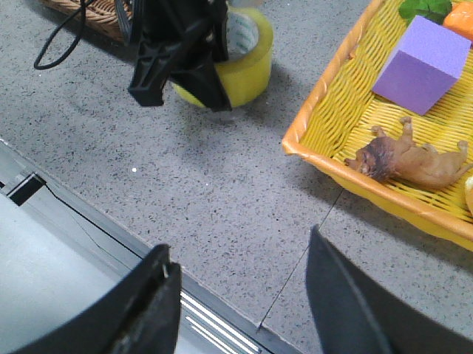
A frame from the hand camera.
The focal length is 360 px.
In this image, the depth of the tape at (245, 74) is roughly 13.5 in.
Aligning the fingers with the tape at (245, 74), as seen in the wrist camera, takes a vertical move of 1.3 in up.
Relative to the gripper, the bright yellow woven basket at (332, 125) is on the right.
In tool coordinates, the vertical delta from the gripper's pointing axis to the purple block is 1.6 in up.
The left/right displacement of the purple block relative to the tool tip is 6.7 in to the right.
